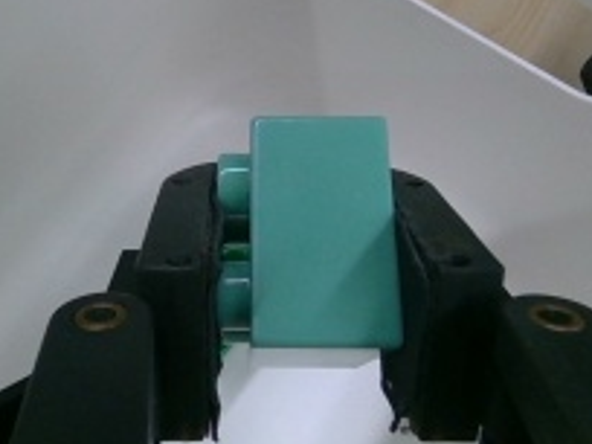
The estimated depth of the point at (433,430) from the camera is 8.5 centimeters.
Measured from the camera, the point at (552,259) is 22.5 centimeters away.
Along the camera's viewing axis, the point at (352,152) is 10.0 centimeters out.
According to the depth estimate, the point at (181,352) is 7.8 centimeters from the camera.
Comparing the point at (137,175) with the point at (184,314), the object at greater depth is the point at (137,175).
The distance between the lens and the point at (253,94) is 23.8 centimeters.
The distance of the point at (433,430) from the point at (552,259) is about 15.7 centimeters.
